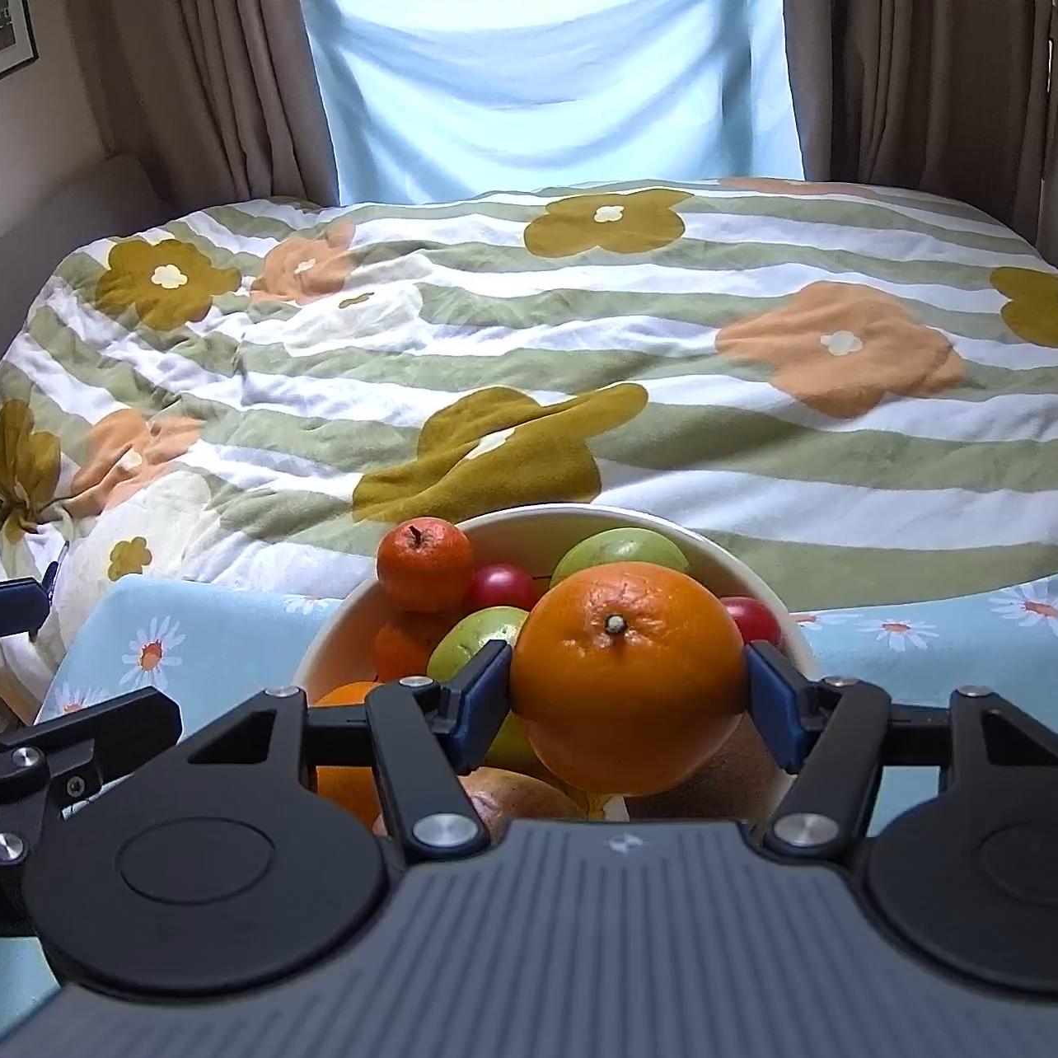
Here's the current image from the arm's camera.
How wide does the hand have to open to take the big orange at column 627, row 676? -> 0.05 metres
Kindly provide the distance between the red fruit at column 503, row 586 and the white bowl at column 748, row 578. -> 0.10 metres
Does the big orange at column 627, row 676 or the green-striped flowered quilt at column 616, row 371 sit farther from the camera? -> The green-striped flowered quilt
